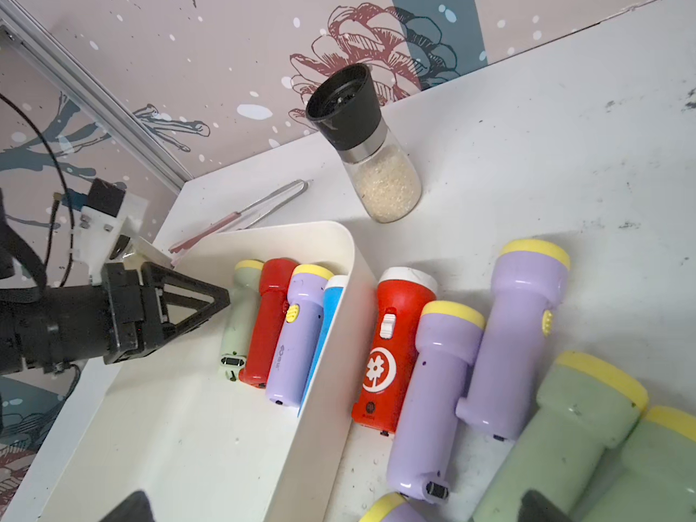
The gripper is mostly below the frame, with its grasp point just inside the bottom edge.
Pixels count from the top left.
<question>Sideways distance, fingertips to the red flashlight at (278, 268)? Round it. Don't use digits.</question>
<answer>Left by six centimetres</answer>
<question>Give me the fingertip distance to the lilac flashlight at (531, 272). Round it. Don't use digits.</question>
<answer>Twenty centimetres</answer>
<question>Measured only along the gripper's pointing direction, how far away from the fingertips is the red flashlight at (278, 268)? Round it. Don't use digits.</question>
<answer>Twenty-nine centimetres</answer>
